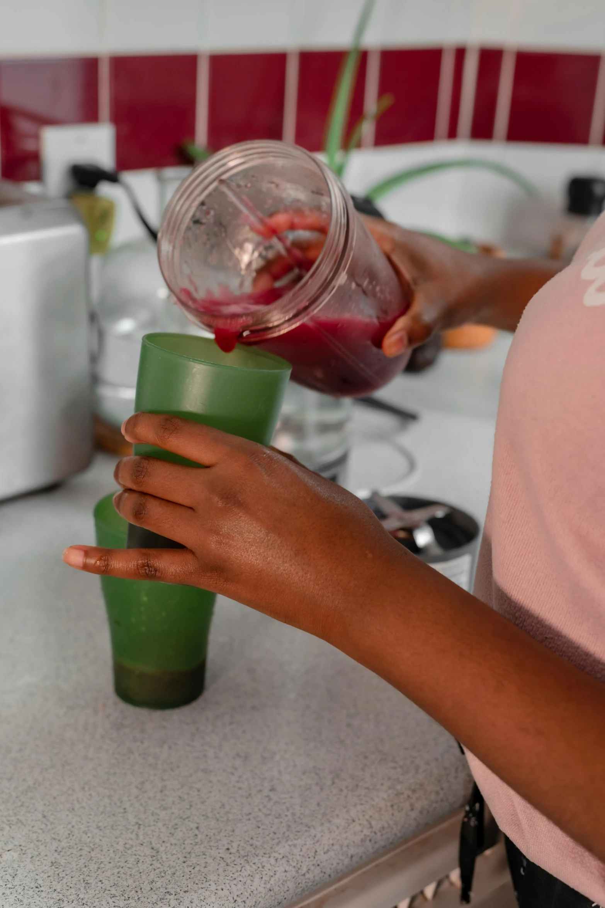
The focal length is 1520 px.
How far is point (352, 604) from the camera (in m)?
0.706
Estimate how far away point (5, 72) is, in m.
1.146
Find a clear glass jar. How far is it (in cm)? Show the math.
Location: (271, 237)
Opposite edges: (192, 171), (391, 377)
Apparent span = sqrt((391 - 192)^2 + (377 - 171)^2) = 286 px
True span ≈ 16.8 cm
Distance from the camera = focal length * true span / apparent span = 1520 * 16.8 / 286 = 89.3 cm
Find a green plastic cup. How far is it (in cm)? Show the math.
Location: (153, 629)
Opposite edges: (105, 497), (180, 705)
Apparent span = sqrt((180 - 105)^2 + (705 - 497)^2) = 221 px
True span ≈ 12.4 cm
Distance from the camera = focal length * true span / apparent span = 1520 * 12.4 / 221 = 85.3 cm
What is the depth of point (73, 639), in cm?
93.4
